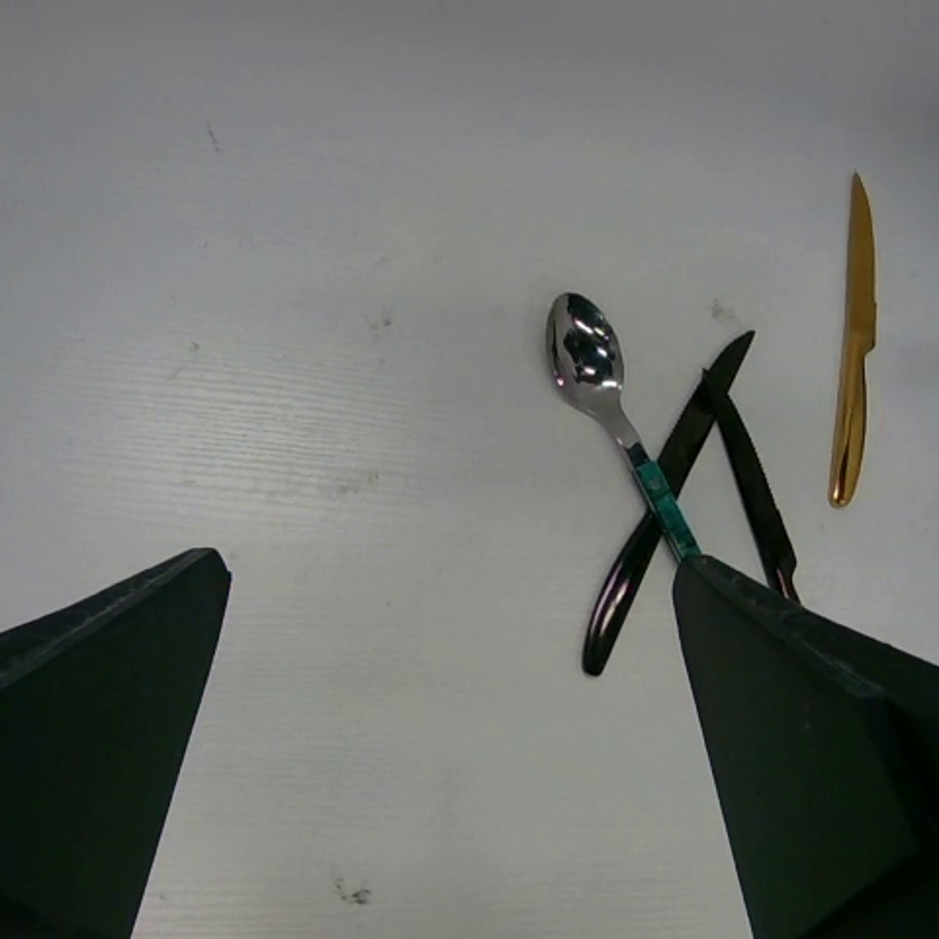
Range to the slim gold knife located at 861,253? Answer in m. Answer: Estimated at 0.46 m.
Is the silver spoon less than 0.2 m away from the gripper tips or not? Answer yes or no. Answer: no
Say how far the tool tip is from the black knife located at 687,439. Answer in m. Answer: 0.29 m away.
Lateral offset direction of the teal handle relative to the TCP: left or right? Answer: Right.
